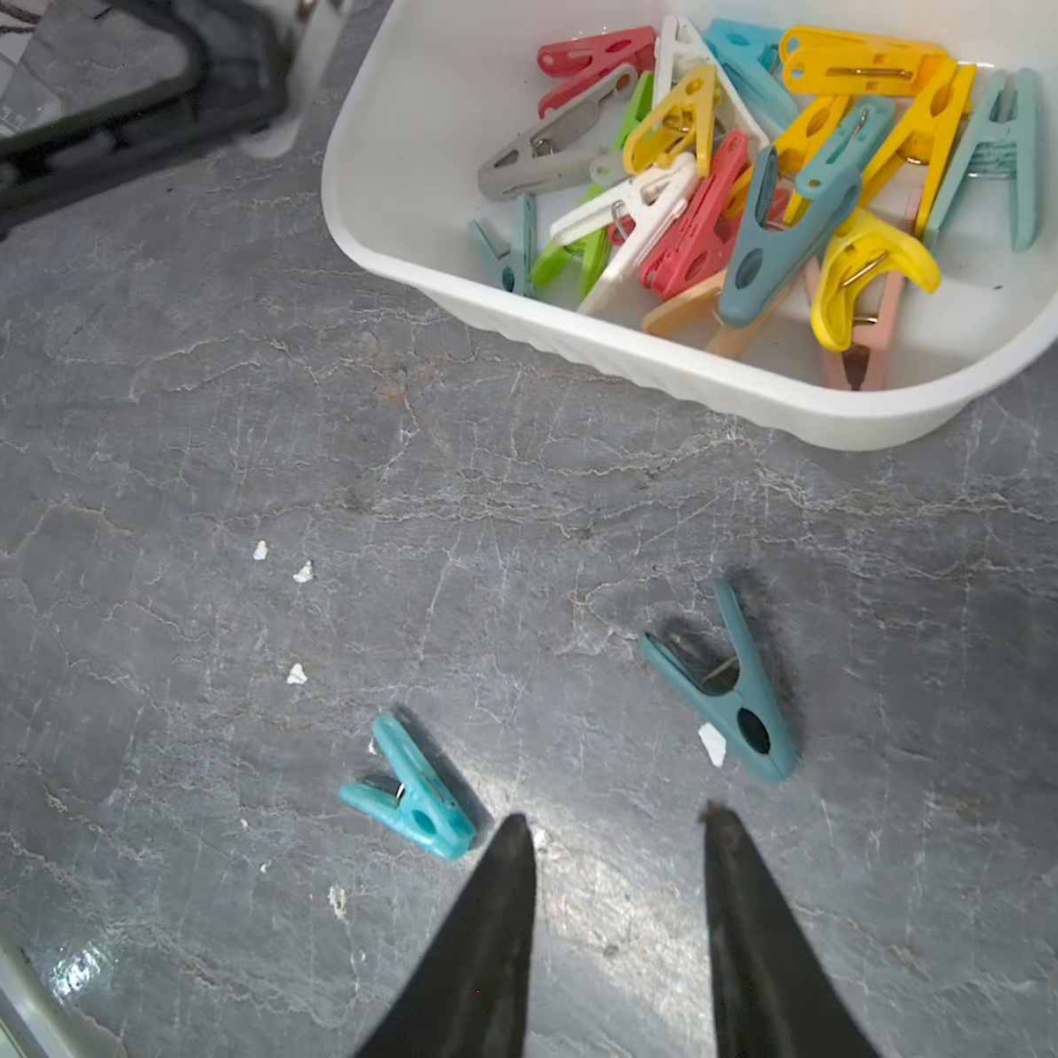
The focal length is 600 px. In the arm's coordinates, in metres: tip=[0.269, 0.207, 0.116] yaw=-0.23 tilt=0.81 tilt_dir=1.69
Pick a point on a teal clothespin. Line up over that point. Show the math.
Teal clothespin: at (744, 714)
Spot straight below the gripper: (722, 776)
Gap right in the picture ≈ 0.010 m
Gap up in the picture ≈ 0.019 m
Picture right, in the arm's axes = (cos(yaw), sin(yaw)) = (cos(-0.23), sin(-0.23)) = (0.974, -0.228)
Picture up, in the arm's axes = (-sin(yaw), cos(yaw)) = (0.228, 0.974)
Move = gap right · picture right + gap up · picture up = 0.010 · (0.974, -0.228) + 0.019 · (0.228, 0.974) = (0.014, 0.016) m
Target = tip + move = (0.269, 0.207) + (0.014, 0.016) = (0.283, 0.223) m
Distance to move = √(0.014² + 0.016²) = 0.021 m
Already lined up (within 0.02 m)? 0.021 ≥ 0.02, so no
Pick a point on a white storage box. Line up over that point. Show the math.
White storage box: at (450, 85)
Spot straight below the gripper: (722, 776)
Gap right in the picture ≈ -0.091 m
Gap up in the picture ≈ 0.247 m
Picture right, in the arm's axes = (cos(yaw), sin(yaw)) = (cos(-0.23), sin(-0.23)) = (0.974, -0.228)
Picture up, in the arm's axes = (-sin(yaw), cos(yaw)) = (0.228, 0.974)
Move = gap right · picture right + gap up · picture up = -0.091 · (0.974, -0.228) + 0.247 · (0.228, 0.974) = (-0.032, 0.261) m
Target = tip + move = (0.269, 0.207) + (-0.032, 0.261) = (0.237, 0.468) m
Distance to move = √((-0.032)² + 0.261²) = 0.263 m
Already lined up (within 0.02 m)? 0.263 ≥ 0.02, so no
